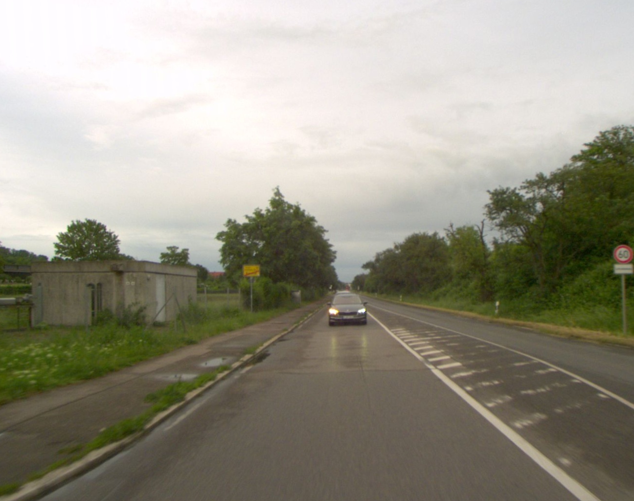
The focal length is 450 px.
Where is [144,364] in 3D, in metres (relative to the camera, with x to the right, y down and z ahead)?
(-3.87, 2.61, 10.13)

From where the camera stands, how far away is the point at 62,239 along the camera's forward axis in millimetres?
82461

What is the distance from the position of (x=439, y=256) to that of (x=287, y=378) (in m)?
59.2

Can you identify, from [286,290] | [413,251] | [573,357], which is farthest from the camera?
[413,251]

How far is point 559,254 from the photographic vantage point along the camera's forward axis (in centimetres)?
2449

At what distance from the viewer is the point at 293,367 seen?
9932mm

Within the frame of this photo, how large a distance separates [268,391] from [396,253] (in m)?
62.0

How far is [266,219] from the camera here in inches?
1490

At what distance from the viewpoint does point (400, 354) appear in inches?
419

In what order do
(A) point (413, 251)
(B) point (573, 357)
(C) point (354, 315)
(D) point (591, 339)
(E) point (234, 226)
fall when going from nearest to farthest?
(B) point (573, 357), (D) point (591, 339), (C) point (354, 315), (E) point (234, 226), (A) point (413, 251)

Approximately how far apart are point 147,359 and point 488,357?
322 inches

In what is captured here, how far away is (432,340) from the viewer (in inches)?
513

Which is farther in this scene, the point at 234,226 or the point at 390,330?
the point at 234,226

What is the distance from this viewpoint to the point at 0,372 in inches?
349

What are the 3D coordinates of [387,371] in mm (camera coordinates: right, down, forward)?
(1438, 2419, 8616)

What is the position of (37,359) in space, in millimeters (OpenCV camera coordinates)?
(-6031, 2413, 9904)

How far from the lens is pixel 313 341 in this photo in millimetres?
14957

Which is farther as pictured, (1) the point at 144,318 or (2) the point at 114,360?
(1) the point at 144,318

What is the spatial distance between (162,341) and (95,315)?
1282 centimetres

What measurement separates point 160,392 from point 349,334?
30.0 ft

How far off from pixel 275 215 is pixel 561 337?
28584mm

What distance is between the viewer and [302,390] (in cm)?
755

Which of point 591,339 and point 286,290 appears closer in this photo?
point 591,339
